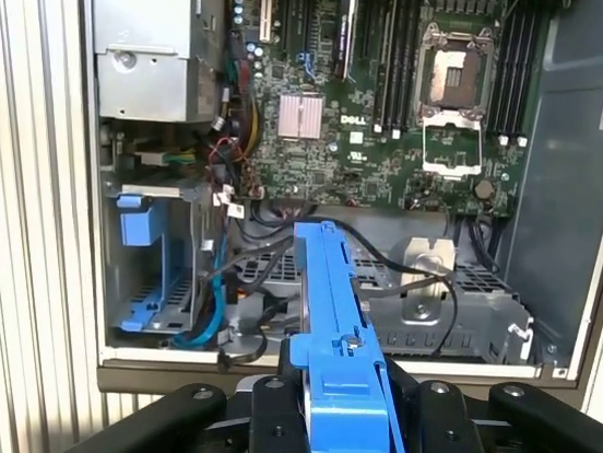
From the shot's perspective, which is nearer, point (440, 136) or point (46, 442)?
point (440, 136)

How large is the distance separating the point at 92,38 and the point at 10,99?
26.1 cm

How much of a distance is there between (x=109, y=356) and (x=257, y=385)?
0.289m

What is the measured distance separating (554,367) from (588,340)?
0.116 ft

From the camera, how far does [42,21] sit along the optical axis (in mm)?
460

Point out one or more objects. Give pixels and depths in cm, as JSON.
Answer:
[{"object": "caddy", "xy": [334, 327], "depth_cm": 13.8}]

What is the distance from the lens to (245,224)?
0.497 metres

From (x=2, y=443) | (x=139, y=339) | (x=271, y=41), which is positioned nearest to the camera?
(x=139, y=339)

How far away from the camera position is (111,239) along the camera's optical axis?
0.357m

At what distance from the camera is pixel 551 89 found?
0.445 meters

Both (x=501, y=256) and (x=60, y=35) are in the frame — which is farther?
(x=501, y=256)

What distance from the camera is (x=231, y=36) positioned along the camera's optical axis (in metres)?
0.391

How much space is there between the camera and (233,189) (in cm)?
43.0

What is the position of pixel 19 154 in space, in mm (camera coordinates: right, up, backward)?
(-333, 84, -500)

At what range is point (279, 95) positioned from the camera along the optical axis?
0.454 meters

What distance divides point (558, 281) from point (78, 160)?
52.6 centimetres

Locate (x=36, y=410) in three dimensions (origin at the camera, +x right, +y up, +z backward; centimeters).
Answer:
(-35.7, -24.8, -57.3)

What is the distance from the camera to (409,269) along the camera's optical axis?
1.360ft
